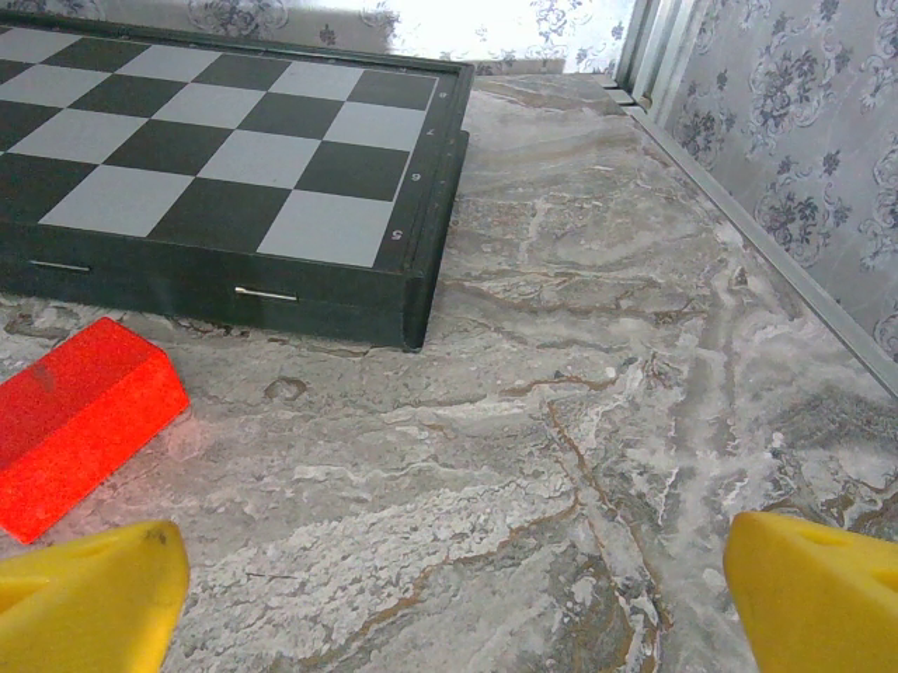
[request] Would the horizontal pixel coordinate of the centre be larger than that of the checkered board @ column 155, row 146?
[reply] Yes
[request] Suppose a robot must pull the checkered board @ column 155, row 146, not push it, so it lines up with the image centre. Which side of the checkered board @ column 155, row 146 should the gripper hold, left or right?
[reply] Right
[request] If the gripper pushed the red block @ column 79, row 412 sideways away from itself, which way would the red block @ column 79, row 412 slide, right or left, from the camera's view?
[reply] Left
